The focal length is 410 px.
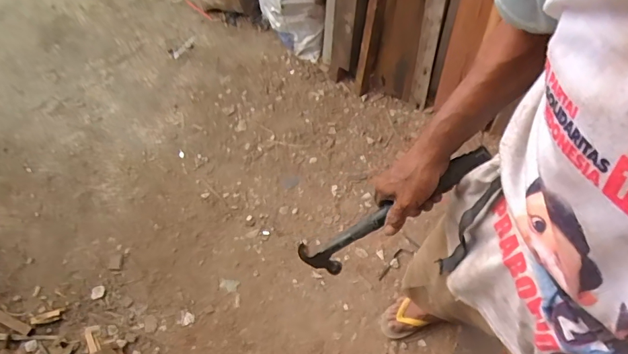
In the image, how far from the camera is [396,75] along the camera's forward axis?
147.8 centimetres

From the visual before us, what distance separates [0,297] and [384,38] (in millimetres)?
1530

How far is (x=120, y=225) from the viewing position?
1424 mm

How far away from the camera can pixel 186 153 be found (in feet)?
4.966

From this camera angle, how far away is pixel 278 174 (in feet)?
4.810

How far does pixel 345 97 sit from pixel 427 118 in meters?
0.315

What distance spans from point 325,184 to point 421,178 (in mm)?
939

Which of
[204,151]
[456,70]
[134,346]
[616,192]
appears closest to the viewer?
[616,192]

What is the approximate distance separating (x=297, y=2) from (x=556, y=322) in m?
1.303

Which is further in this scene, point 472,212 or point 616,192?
point 472,212

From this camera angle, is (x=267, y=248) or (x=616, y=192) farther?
(x=267, y=248)

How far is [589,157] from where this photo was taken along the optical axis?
238mm

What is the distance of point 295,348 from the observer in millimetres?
1221

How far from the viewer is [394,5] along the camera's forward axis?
1.317 m

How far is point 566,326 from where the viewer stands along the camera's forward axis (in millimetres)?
358

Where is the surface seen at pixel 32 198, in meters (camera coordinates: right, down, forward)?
(-1.007, 0.078, 1.461)

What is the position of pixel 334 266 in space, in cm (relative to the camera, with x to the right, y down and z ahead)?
(3.5, 15.0, 68.8)

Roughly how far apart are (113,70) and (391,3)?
1160mm

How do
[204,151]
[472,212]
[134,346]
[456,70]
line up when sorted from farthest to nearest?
[204,151] → [456,70] → [134,346] → [472,212]

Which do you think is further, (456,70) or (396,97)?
(396,97)

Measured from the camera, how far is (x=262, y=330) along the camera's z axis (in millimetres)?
1253

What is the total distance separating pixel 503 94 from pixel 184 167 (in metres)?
1.233

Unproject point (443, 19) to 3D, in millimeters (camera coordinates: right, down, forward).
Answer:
(390, -475, 1229)
